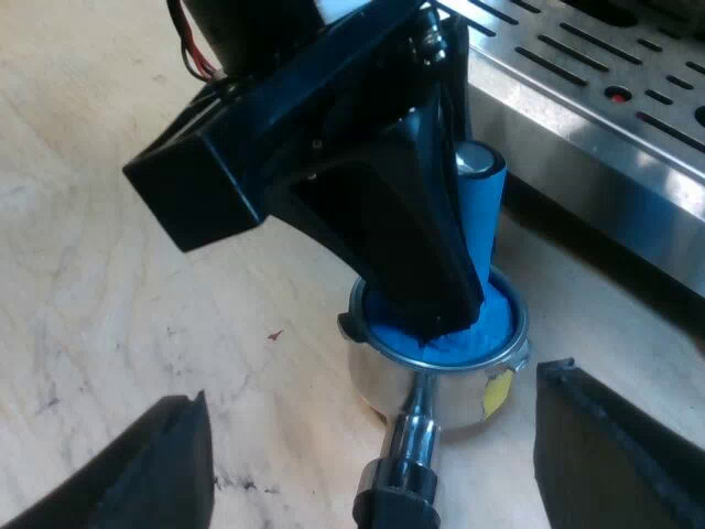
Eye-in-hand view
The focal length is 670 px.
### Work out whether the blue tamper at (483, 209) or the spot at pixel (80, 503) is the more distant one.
The blue tamper at (483, 209) is the farther one.

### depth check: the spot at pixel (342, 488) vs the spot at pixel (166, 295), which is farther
I'd go with the spot at pixel (166, 295).

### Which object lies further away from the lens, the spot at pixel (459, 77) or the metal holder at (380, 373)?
The metal holder at (380, 373) is further away.

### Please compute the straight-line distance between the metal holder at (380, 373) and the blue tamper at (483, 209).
About 62 mm.

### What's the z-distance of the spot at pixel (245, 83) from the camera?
Maybe 155 mm.

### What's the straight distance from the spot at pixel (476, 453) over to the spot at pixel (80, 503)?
It comes to 177 mm.

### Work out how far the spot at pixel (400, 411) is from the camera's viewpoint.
Estimated at 218 mm.

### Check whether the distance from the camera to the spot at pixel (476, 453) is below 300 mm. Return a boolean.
True

